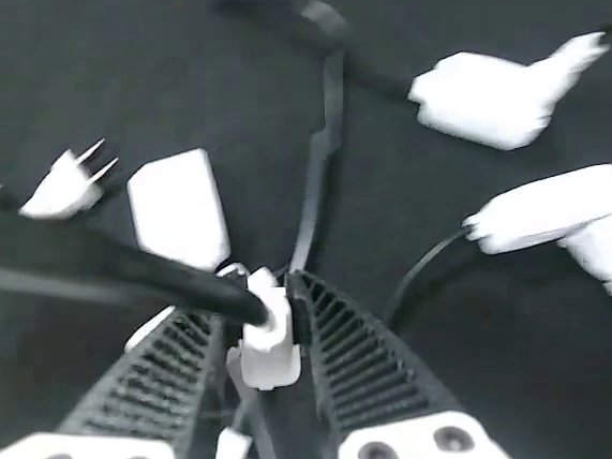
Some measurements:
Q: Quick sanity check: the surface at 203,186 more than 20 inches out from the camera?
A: No
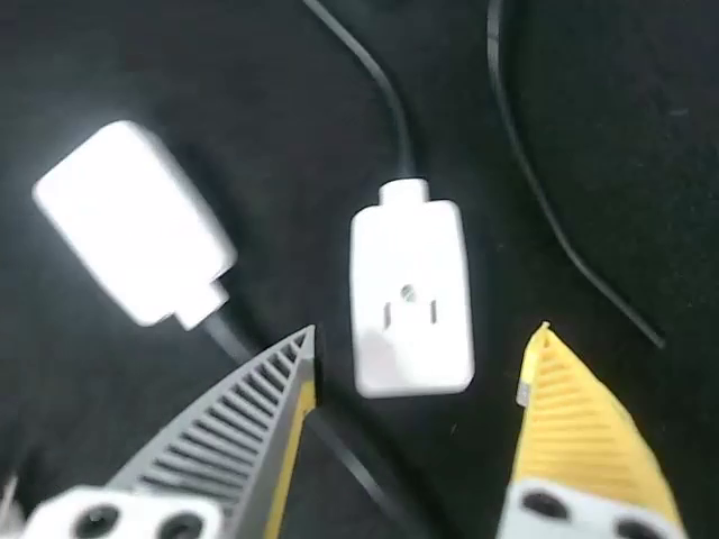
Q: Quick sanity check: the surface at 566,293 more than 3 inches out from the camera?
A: Yes
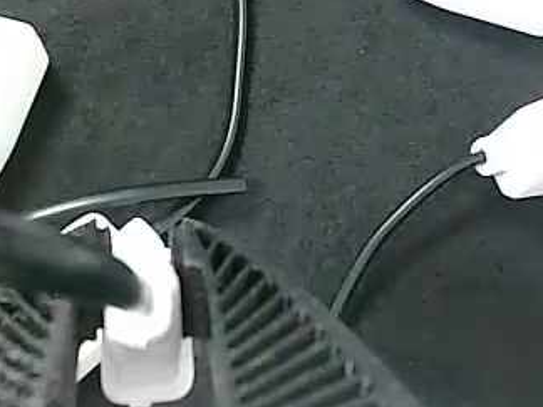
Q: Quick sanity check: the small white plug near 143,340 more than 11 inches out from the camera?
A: No
